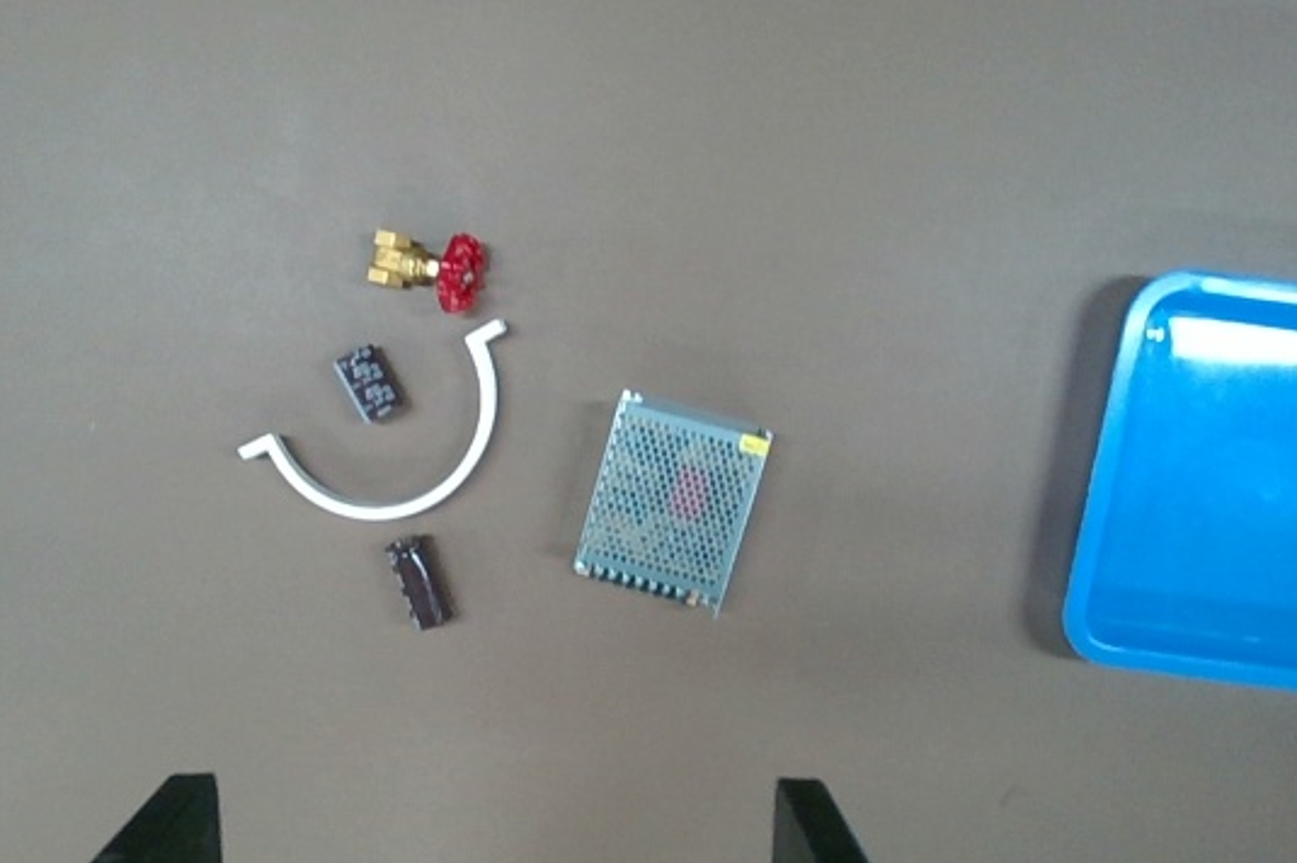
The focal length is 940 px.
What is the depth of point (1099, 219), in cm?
62.0
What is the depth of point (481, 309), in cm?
63.9
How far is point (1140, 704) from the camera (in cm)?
66.2
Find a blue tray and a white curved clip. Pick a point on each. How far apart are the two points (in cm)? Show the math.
Blue tray: at (1196, 575), depth ≈ 64.7 cm
White curved clip: at (270, 447), depth ≈ 63.3 cm
Difference across the image ≈ 64.4 cm
Depth difference = 64.7 - 63.3 = 1.4 cm
Distance = √(difference across the image² + depth difference²) = √(64.4² + 1.4²) = 64.4 cm
